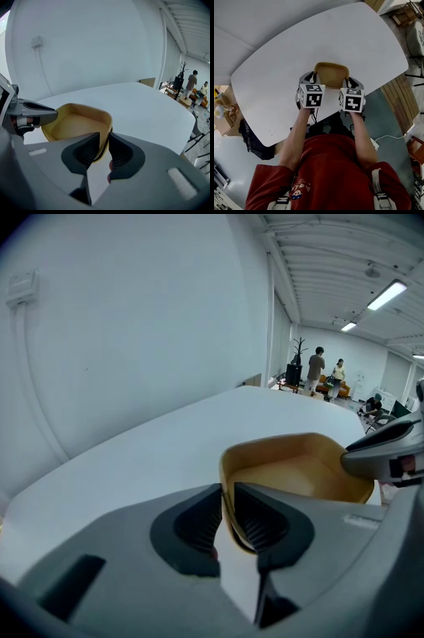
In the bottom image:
Straight-line distance, pixel <280, 447> to pixel <183, 465>? Give it in cm. Roughly is fine.
18
Straight-line distance, pixel <326, 374> to pixel <317, 441>? Give it in cm. Roughly is fine.
498
Straight-line distance, pixel <316, 368> to pixel <310, 321>? Give it in cm. Roughly is fine.
219
i need the depth for pixel <326, 374>
Give it in cm. Roughly is fine.
301
How much farther into the scene does pixel <271, 353> lie than pixel <317, 441>? Give it in cm. Roughly is fine.
126
What's the distance to pixel <316, 368> from the camera position? Give it in cm. Roughly is fine.
239
Given pixel <310, 321> and pixel <280, 447>, return the one closer to the camera.
pixel <280, 447>
